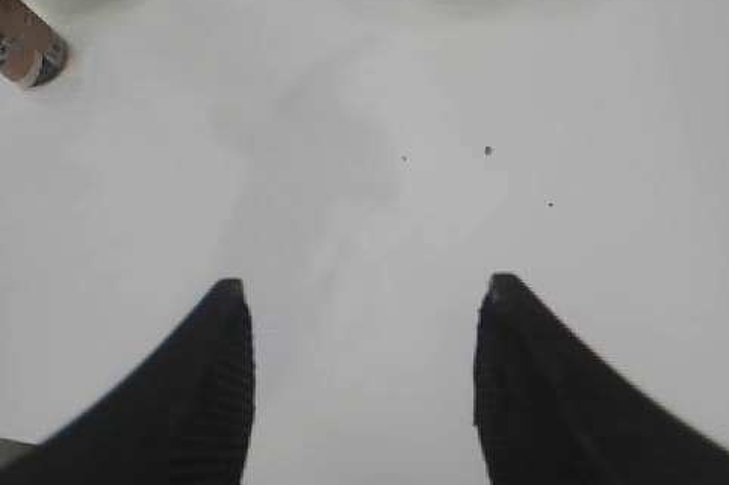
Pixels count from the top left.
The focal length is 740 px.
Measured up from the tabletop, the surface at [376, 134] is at 0 millimeters.
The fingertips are 360 millimeters off the tabletop.
